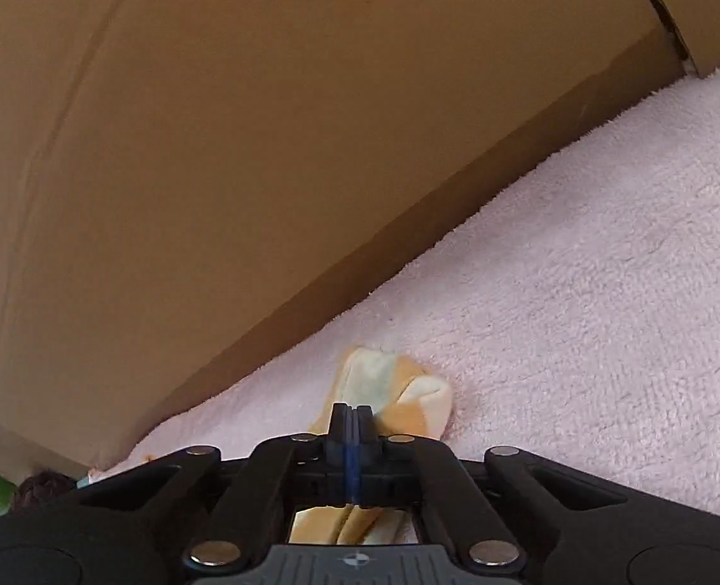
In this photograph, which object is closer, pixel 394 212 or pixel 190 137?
pixel 190 137

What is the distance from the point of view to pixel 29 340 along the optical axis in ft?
0.958

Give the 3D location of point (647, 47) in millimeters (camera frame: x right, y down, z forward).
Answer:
(103, -89, 131)

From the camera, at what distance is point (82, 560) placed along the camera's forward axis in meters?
0.046

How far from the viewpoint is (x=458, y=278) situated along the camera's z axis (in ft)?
0.619

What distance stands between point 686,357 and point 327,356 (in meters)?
0.173

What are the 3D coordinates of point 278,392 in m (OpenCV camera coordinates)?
(-0.046, 0.056, 0.258)

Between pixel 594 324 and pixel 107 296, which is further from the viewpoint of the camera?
pixel 107 296

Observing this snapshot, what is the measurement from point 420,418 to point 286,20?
0.135 m

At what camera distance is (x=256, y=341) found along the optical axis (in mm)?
276

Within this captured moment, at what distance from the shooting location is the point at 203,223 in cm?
20.6

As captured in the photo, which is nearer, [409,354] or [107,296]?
[409,354]

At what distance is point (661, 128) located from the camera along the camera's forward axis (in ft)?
0.449

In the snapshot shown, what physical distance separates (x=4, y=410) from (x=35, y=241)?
32.3 cm

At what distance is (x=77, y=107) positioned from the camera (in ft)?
0.518

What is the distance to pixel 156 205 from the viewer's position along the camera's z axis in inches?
7.77

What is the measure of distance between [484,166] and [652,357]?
0.342 feet

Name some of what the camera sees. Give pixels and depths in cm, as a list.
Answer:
- pink blanket (640, 268): 11.9 cm
